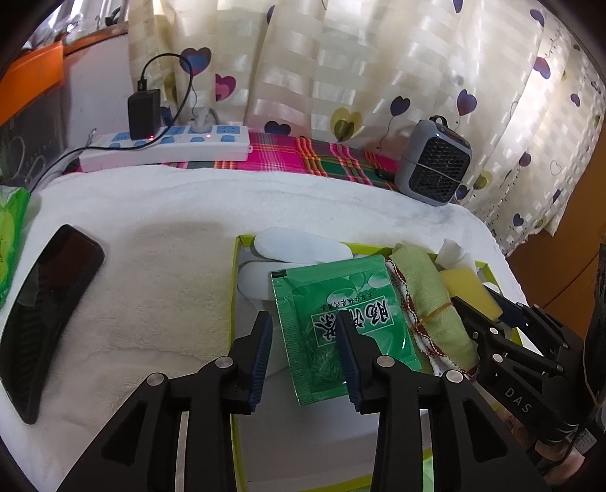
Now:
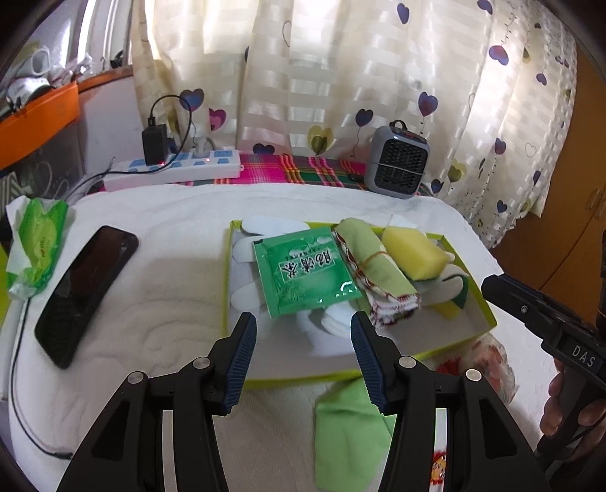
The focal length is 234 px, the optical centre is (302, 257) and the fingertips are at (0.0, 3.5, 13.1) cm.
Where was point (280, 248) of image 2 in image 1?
[314, 290]
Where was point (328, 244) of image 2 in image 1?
[385, 290]
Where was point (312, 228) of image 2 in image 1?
[356, 255]
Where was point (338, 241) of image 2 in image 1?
[395, 279]
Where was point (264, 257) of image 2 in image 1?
[288, 301]
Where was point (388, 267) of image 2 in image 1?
[458, 326]
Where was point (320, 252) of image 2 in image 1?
[373, 302]
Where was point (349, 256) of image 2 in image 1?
[408, 302]
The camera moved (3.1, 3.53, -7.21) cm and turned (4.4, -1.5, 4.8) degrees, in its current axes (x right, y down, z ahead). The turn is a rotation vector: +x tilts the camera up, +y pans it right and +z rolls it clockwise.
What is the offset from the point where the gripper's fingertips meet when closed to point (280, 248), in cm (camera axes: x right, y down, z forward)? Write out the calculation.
In image 1: (314, 290)
Lens distortion: small
With the camera's turn undone = (314, 290) rotated by (-4.4, 1.5, -4.8) degrees = (324, 307)
Parallax in y = 307 − 248 = 59 px
Pixels from centre = 307 − 257 = 50 px
Depth = (focal length × move down − pixels from centre × move ahead) / parallax = (234 × 3.53 − 50 × (-7.21)) / 59 = (826.02 − (-360.5)) / 59 = 1186.52 / 59 = 20.1 cm
Right of the camera = (x − centre x) × depth / focal length = (280 − 302) × 20.1 / 234 = -1.9 cm
Down from the camera = (y − centre y) × depth / focal length = (248 − 257) × 20.1 / 234 = -0.8 cm
Offset = (right, down, depth) − fingertips = (-1.9, -0.8, 20.1) − (0.0, 3.5, 13.1) = (-1.9, -4.3, 7.0) cm
Between the fingers? no
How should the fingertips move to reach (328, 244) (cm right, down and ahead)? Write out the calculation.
In image 1: (385, 290)
Lens distortion: small
With the camera's turn undone = (385, 290) rotated by (-4.4, 1.5, -4.8) degrees = (396, 301)
Parallax in x = 396 − 328 = 68 px
Pixels from centre = 396 − 302 = 94 px
Depth = (focal length × move right − pixels from centre × move ahead) / parallax = (234 × 3.1 − 94 × (-7.21)) / 68 = (725.4 − (-677.74)) / 68 = 1403.14 / 68 = 20.6 cm
Right of the camera = (x − centre x) × depth / focal length = (328 − 302) × 20.6 / 234 = 2.3 cm
Down from the camera = (y − centre y) × depth / focal length = (244 − 257) × 20.6 / 234 = -1.1 cm
Offset = (right, down, depth) − fingertips = (2.3, -1.1, 20.6) − (0.0, 3.5, 13.1) = (2.3, -4.6, 7.5) cm
Between the fingers? no
